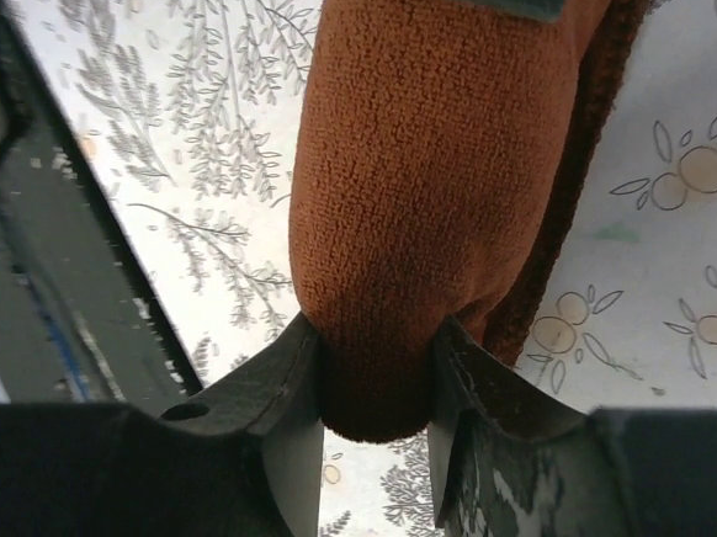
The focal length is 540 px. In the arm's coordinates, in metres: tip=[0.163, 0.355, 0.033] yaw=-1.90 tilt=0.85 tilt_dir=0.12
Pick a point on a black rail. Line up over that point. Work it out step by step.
Black rail: at (37, 192)
Spot straight below the gripper: (420, 288)
Gap right in the picture ≈ -0.192 m
Gap up in the picture ≈ 0.030 m
Picture right, in the arm's axes = (cos(yaw), sin(yaw)) = (cos(-1.90), sin(-1.90)) = (-0.323, -0.946)
Picture up, in the arm's axes = (-sin(yaw), cos(yaw)) = (0.946, -0.323)
Move = gap right · picture right + gap up · picture up = -0.192 · (-0.323, -0.946) + 0.030 · (0.946, -0.323) = (0.090, 0.172) m
Goal = tip + move = (0.163, 0.355) + (0.090, 0.172) = (0.253, 0.527) m
Length of the move = √(0.090² + 0.172²) = 0.194 m
Lined up before moving (within 0.02 m)? 0.194 ≥ 0.02, so no
